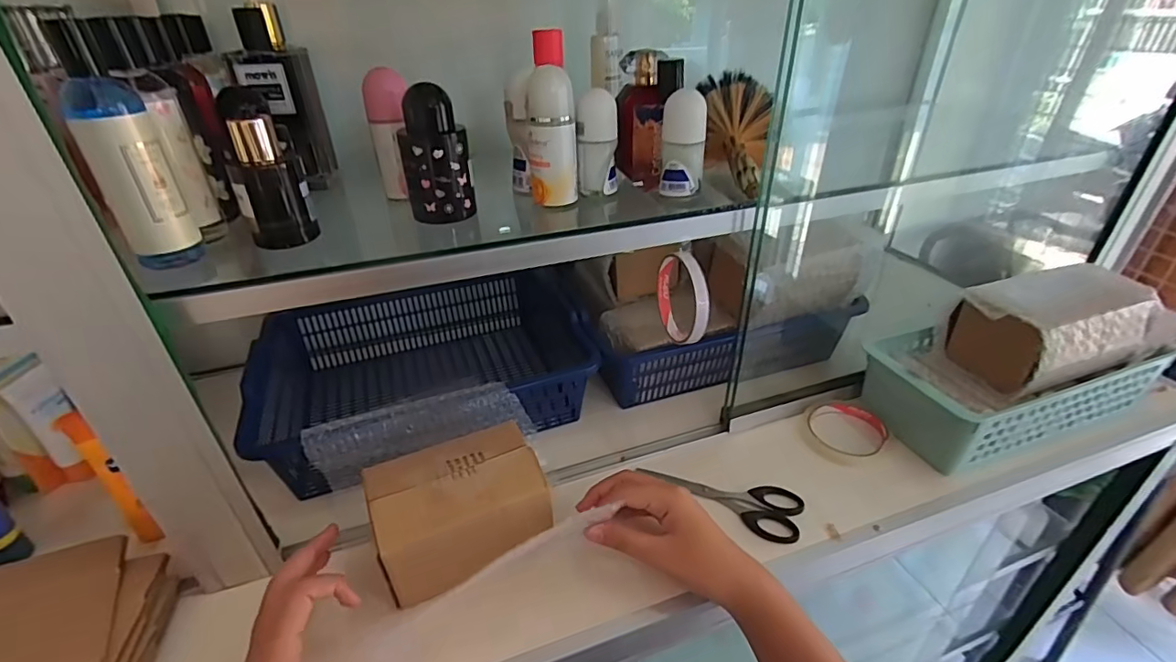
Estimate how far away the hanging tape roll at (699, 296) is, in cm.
47.7
